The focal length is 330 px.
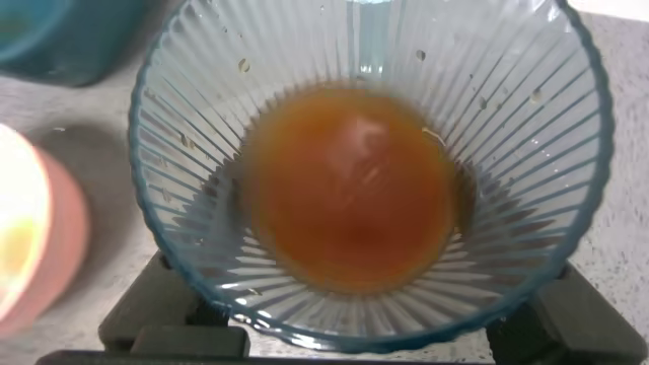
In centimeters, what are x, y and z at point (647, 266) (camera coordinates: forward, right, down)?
(23.0, 23.0, 5.6)

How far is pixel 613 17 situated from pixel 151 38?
41.7 cm

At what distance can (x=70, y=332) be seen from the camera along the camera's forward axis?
0.778ft

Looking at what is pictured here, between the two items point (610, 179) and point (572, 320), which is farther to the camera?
point (610, 179)

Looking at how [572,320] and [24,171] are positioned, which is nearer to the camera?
[572,320]

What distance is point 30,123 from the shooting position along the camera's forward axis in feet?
0.941

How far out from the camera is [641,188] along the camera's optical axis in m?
0.246

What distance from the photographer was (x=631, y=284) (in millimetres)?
227

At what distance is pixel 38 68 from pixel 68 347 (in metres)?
0.201

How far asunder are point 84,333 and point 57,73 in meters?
0.196

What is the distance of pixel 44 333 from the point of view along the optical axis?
23.8cm

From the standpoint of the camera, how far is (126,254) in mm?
250

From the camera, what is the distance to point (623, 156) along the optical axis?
0.253m

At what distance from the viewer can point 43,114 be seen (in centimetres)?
28.9

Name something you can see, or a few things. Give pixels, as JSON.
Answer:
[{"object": "liquid", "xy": [349, 188]}, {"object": "cup", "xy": [487, 112]}]

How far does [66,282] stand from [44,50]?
0.156 metres

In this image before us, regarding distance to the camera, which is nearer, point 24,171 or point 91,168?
point 24,171

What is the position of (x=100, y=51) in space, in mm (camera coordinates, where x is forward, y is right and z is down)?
(261, -177, -108)
